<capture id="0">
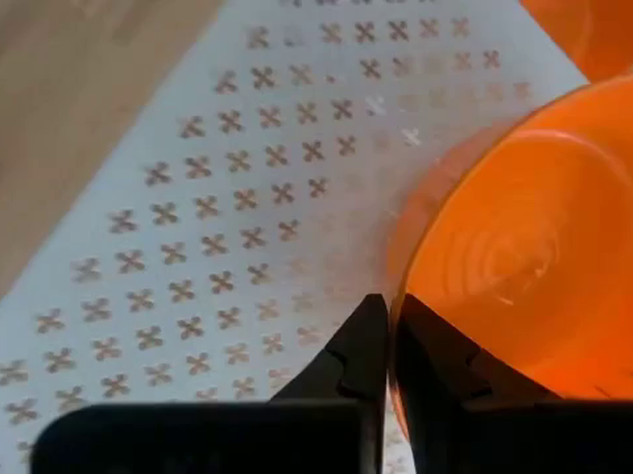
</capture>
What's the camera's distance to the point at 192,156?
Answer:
12.5 centimetres.
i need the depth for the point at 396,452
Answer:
14.5 centimetres.
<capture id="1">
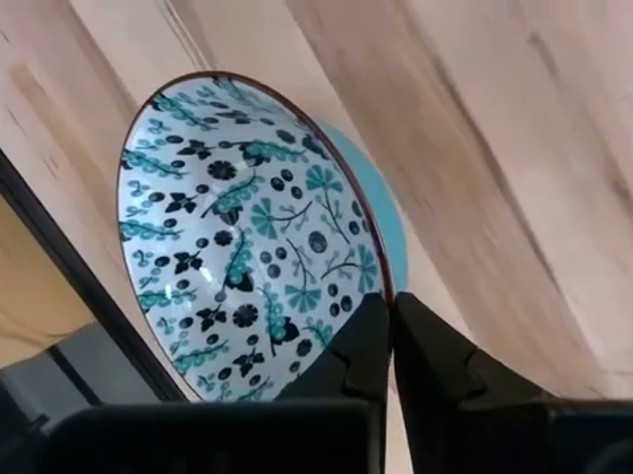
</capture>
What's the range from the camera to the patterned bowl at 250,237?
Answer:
18.8 centimetres.
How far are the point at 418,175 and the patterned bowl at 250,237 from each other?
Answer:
7.9 centimetres.
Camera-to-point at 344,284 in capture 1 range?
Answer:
17.1 centimetres.
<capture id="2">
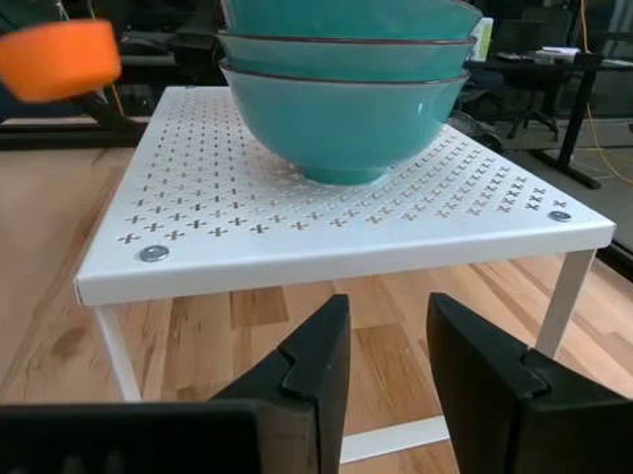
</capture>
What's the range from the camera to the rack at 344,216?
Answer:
18.5 centimetres.
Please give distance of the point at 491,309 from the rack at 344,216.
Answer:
21.6 centimetres.
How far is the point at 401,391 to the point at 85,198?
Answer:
44.2 centimetres.
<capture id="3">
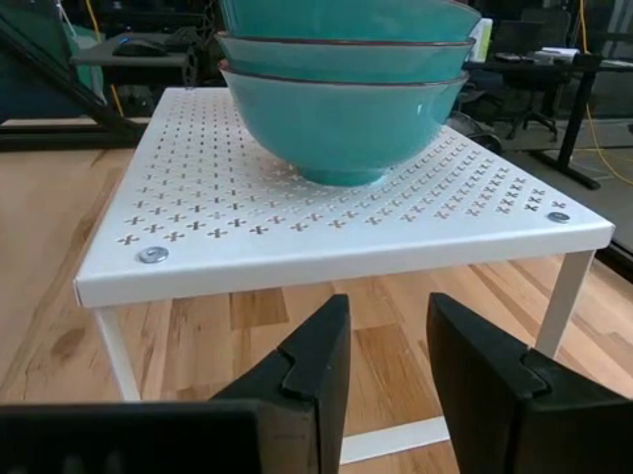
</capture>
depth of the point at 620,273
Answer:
38.2 centimetres.
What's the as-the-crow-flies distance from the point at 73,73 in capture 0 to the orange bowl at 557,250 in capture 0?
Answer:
25.2 centimetres.
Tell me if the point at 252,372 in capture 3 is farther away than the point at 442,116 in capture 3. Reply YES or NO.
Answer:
NO.
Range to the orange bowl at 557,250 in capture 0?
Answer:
13.8 centimetres.
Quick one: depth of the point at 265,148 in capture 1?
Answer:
16.7 centimetres.
